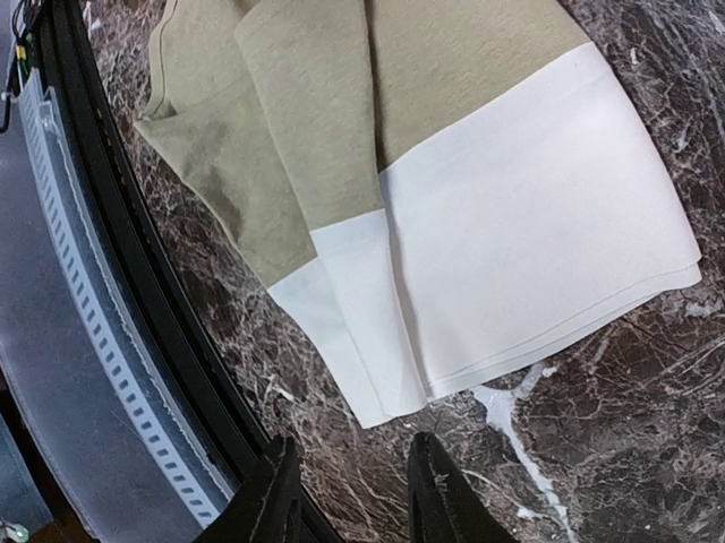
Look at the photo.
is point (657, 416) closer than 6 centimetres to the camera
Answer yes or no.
No.
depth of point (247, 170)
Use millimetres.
Around 153 millimetres.
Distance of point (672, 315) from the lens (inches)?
Around 3.9 inches.
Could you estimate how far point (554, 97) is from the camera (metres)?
Around 0.098 metres.
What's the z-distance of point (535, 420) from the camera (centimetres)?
Around 12.6 centimetres.
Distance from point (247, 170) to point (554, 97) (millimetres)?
Around 118 millimetres.
